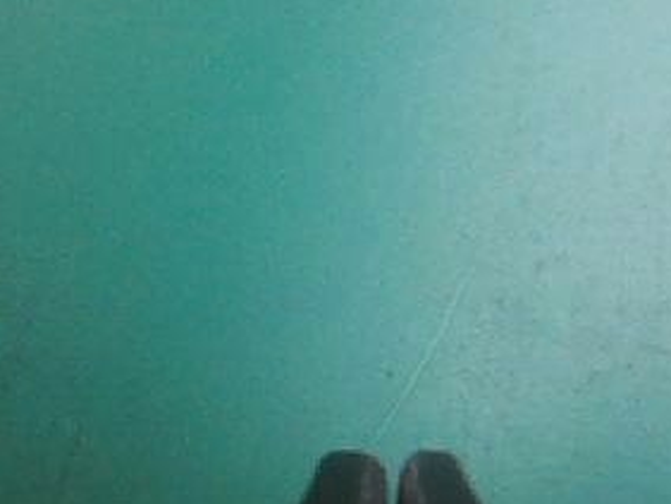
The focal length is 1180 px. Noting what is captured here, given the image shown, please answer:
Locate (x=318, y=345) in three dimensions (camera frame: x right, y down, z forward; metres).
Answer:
(-0.004, 0.025, 0.311)

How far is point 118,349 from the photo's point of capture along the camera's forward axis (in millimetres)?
326

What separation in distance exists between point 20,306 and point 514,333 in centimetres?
14.0

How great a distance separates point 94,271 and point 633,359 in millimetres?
149

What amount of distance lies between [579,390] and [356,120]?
93 mm

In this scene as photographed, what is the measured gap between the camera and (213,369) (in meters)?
0.318

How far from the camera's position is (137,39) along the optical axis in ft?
1.115

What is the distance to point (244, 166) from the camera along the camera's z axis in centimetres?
32.5

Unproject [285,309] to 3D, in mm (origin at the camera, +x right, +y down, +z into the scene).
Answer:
(-13, 15, 315)

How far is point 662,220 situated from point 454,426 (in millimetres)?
73

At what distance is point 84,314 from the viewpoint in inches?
13.02

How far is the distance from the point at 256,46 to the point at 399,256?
73 millimetres

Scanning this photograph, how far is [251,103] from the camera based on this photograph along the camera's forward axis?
1.073 feet

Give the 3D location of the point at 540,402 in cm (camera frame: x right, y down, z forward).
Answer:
(5.1, 3.8, 29.3)

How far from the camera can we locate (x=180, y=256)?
32.6 cm

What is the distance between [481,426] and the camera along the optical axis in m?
0.296

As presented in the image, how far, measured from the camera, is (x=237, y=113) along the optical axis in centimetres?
32.8

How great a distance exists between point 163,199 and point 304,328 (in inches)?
2.18
